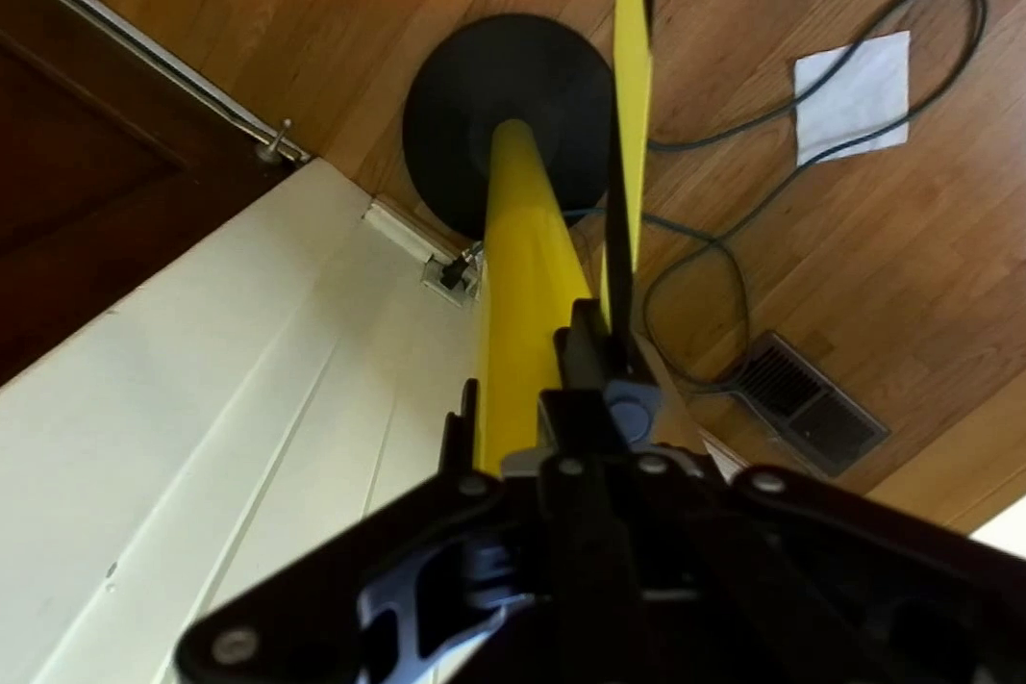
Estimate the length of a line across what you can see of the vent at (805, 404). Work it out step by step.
True size ≈ 13.3 cm
Edge pixels: (780, 435), (828, 379)
Size in the image = sqrt((828 - 780)^2 + (435 - 379)^2) = 74 px
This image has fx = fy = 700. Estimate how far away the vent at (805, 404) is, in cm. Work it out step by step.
Depth = focal length * true size / size in the image = 700 * 13.3 / 74 = 125.8 cm
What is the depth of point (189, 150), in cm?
97.0
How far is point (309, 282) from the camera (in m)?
0.83
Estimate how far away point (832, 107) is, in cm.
110.8
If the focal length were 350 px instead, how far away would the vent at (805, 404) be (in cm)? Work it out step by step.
Depth = focal length * true size / size in the image = 350 * 13.3 / 74 = 62.9 cm
